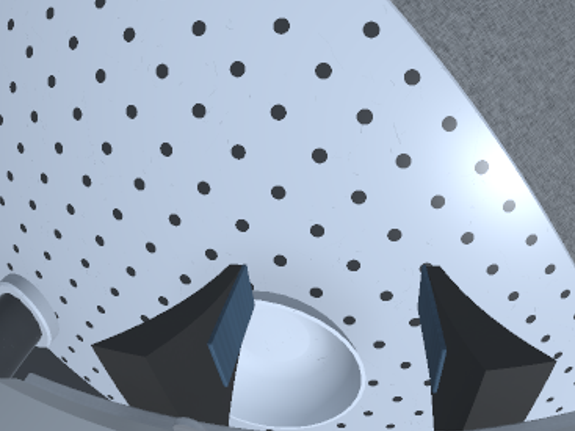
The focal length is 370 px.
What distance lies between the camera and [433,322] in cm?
7.0

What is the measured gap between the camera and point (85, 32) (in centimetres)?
21.2

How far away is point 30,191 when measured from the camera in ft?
0.917

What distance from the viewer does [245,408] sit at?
29.2cm

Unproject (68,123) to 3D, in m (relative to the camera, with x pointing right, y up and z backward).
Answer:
(-0.172, 0.066, -0.244)

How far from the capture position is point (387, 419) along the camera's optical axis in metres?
0.330

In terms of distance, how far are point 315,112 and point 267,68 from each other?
0.130 ft

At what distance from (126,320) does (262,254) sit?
6.57 inches

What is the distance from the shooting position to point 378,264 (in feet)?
0.820

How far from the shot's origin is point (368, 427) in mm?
340

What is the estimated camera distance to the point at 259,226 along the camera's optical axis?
0.252m

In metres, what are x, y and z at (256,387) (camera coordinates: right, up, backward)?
(-0.032, -0.152, -0.303)

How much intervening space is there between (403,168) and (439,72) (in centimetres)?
6.3
